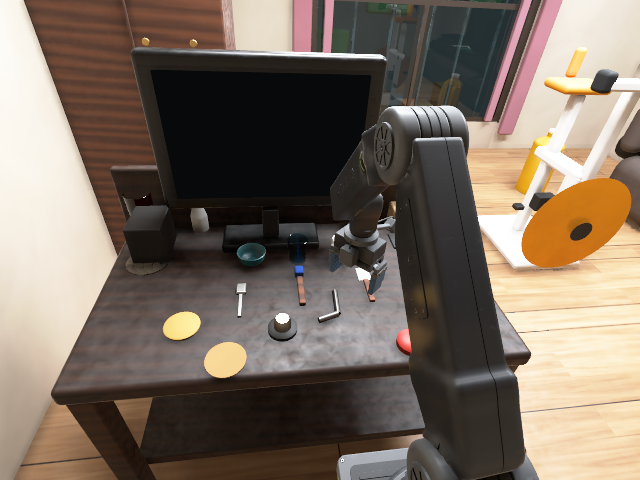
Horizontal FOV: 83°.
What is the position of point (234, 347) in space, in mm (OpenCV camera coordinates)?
(-197, 248, 836)

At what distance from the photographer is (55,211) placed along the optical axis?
1.498 meters

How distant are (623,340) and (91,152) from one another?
2.754 m

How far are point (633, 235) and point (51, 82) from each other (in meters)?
3.583

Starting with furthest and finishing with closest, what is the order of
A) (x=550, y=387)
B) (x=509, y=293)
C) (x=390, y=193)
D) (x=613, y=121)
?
1. (x=509, y=293)
2. (x=613, y=121)
3. (x=550, y=387)
4. (x=390, y=193)

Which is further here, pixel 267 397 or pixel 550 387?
pixel 550 387

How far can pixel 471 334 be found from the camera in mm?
297

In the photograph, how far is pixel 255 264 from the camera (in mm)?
1048

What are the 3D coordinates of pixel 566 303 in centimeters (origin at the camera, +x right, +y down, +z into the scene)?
(136.5, 35.2, 200.9)

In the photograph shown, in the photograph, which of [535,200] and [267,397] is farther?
[535,200]

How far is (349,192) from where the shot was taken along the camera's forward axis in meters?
0.549

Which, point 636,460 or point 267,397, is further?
point 636,460

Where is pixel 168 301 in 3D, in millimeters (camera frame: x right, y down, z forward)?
(-395, 160, 946)

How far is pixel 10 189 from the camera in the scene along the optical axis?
4.079ft

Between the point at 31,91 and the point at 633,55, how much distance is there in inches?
183.07

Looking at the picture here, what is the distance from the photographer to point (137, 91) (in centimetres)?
157.2

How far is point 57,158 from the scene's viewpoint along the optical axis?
1.526 meters

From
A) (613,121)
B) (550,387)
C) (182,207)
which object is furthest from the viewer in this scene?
(613,121)

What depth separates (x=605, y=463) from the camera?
4.413 ft

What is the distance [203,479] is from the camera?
1238 millimetres

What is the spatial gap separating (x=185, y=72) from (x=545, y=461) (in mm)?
1736

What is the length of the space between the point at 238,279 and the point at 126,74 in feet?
3.665

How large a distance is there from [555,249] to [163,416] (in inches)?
84.76
